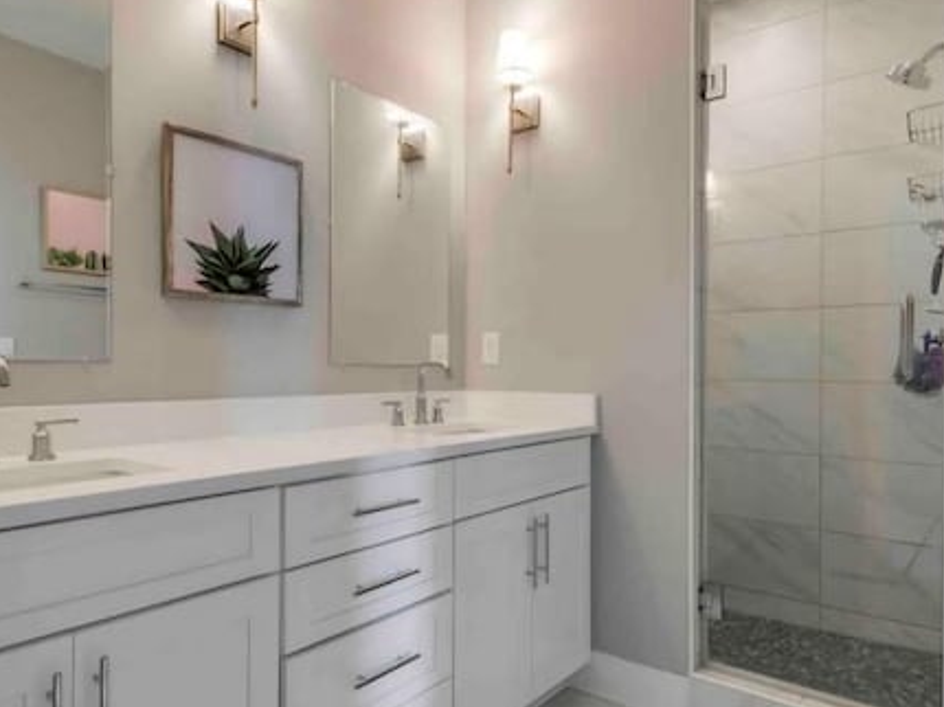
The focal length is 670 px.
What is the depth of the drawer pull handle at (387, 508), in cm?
138.8
